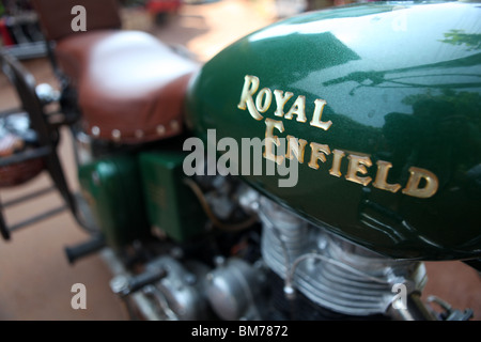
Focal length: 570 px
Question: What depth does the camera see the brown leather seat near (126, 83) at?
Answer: 86.7 cm.

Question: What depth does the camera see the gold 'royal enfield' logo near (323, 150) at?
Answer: 59.1 cm.

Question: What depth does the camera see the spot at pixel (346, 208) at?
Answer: 59.9 cm.

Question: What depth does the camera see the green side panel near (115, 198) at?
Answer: 92.9 cm.

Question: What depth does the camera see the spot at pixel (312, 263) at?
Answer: 73.4 cm.

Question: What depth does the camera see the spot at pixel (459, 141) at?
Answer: 53.4 cm.

